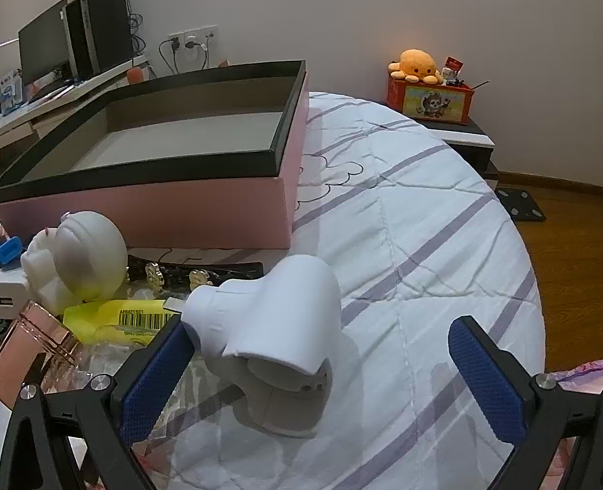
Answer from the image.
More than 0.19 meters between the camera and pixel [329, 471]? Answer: No
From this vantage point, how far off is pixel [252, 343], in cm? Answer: 8.3 centimeters.
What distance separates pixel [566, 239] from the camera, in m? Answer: 1.045 meters.
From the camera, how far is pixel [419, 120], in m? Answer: Somewhere near 1.016 meters.
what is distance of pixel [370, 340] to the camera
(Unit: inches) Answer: Looks like 4.8 inches.
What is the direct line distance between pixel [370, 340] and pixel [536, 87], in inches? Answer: It comes to 63.5 inches.
